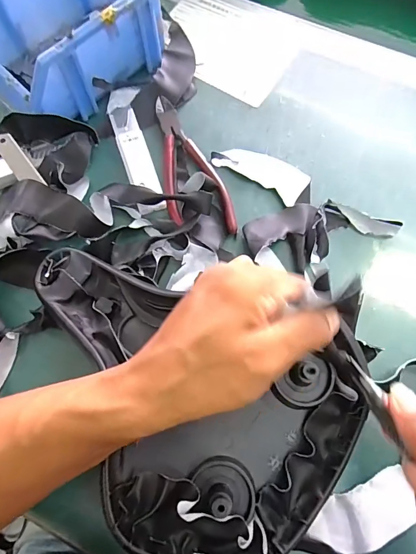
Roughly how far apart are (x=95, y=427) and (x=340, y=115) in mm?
363

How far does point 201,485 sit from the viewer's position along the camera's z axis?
220 millimetres

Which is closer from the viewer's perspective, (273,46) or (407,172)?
(407,172)

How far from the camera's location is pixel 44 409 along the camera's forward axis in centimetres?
18.4

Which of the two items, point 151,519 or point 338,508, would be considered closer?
point 151,519

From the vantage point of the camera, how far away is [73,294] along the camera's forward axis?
0.271 m

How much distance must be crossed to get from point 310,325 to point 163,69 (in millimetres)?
330

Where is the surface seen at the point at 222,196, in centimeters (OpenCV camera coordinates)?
(1.3, -7.2, 33.4)

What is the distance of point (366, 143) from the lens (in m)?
0.366

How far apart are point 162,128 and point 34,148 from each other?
0.122 metres

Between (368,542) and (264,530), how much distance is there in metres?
0.094

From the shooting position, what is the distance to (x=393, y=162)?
1.167ft

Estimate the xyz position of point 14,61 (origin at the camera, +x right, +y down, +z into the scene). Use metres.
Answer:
(-0.205, -0.228, 0.392)

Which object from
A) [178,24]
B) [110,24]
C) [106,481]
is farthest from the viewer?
[178,24]

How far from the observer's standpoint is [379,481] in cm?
26.5

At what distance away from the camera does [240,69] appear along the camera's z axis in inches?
15.53

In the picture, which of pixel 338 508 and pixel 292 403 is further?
pixel 338 508

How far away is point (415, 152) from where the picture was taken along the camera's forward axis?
0.359 meters

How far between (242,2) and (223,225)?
0.970 ft

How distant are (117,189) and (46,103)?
0.099 metres

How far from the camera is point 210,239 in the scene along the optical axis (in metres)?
0.322

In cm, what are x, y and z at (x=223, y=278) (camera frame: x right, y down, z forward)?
(0.8, 0.1, 18.0)

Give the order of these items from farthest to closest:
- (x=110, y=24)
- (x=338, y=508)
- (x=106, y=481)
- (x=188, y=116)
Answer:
(x=188, y=116), (x=110, y=24), (x=338, y=508), (x=106, y=481)
